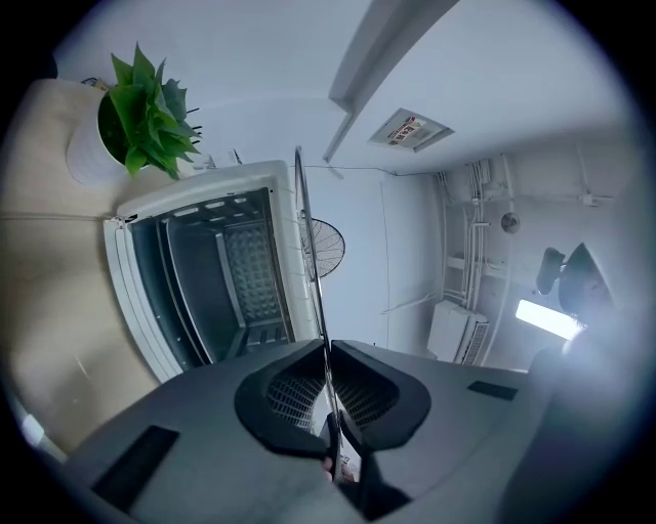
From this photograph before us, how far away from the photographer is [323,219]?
5.039ft

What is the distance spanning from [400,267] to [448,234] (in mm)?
909

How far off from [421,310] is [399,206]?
61.42 inches

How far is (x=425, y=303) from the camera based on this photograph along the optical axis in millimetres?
2067

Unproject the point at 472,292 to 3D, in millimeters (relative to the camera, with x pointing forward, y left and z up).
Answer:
(1586, -1890, -425)

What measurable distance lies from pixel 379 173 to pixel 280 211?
73.71 inches

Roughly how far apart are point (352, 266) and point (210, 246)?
1.484 meters

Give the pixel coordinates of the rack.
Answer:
(313,266)

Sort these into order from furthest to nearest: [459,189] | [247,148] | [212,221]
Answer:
[459,189] > [247,148] > [212,221]

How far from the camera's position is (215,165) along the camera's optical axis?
106.0 cm

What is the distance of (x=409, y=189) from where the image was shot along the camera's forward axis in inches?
69.05

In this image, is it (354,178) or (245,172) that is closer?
(245,172)

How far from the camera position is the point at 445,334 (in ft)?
5.729

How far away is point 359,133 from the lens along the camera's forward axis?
912 mm

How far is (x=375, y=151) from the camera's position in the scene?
120.2cm

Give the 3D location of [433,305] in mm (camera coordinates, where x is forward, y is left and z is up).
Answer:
(2113, -1642, -716)

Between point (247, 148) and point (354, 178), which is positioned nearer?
point (247, 148)

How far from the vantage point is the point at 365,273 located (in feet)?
5.763
